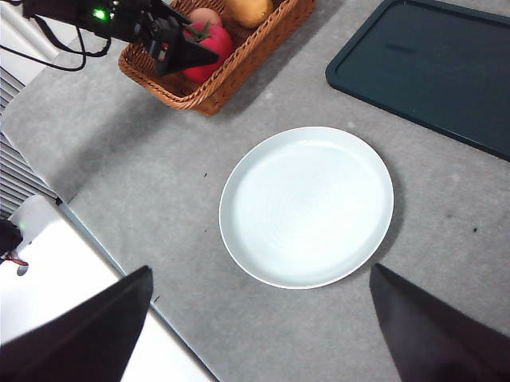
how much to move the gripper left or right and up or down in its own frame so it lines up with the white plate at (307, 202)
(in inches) right by 2.0, down by 3.2
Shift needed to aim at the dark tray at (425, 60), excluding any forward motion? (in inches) right by 7.5, up by 2.4
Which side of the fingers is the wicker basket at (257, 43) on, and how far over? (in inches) left by 0.2
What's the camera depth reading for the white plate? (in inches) 15.4
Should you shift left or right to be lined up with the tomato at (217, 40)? left
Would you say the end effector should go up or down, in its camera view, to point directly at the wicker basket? up
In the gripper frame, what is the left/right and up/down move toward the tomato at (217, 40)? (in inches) left by 2.3, up by 3.3
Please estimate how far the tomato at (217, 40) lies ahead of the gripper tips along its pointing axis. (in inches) 16.2
